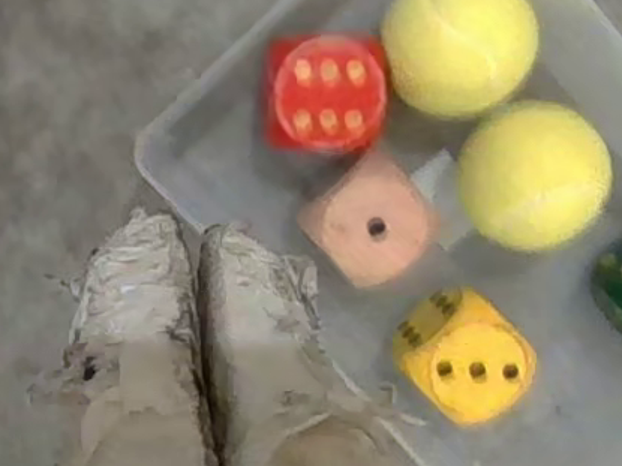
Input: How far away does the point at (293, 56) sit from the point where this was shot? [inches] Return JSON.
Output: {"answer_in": 16.5}
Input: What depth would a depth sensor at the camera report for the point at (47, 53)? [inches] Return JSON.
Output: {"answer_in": 17.8}
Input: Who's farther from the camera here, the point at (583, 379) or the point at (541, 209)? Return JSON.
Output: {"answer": "point at (583, 379)"}
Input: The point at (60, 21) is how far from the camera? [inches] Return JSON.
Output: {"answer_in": 17.7}
